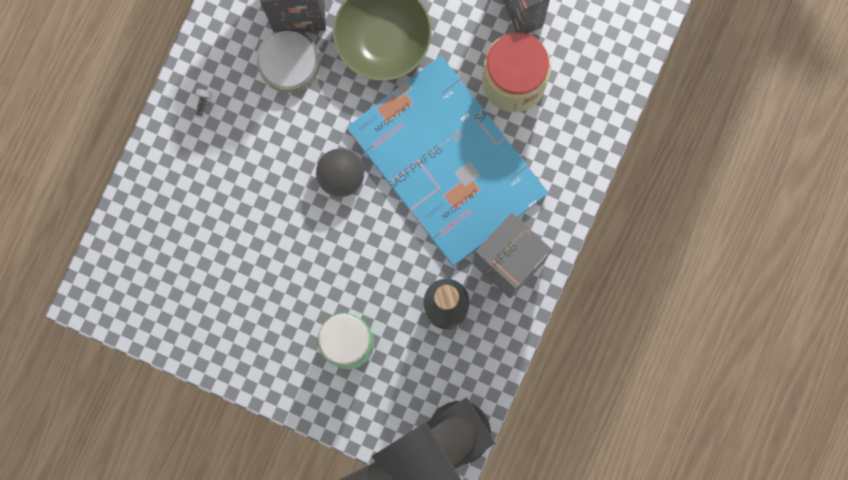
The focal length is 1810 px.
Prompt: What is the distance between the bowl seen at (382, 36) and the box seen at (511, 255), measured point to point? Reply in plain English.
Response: Taking depth into account, the bowl seen at (382, 36) and the box seen at (511, 255) are 0.41 metres apart.

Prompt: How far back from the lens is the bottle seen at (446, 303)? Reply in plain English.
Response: In camera coordinates, the bottle seen at (446, 303) has a depth of 2.25 metres.

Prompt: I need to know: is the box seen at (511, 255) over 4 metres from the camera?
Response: nope

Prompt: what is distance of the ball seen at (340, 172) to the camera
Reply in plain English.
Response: The ball seen at (340, 172) has a depth from the camera of 2.43 metres.

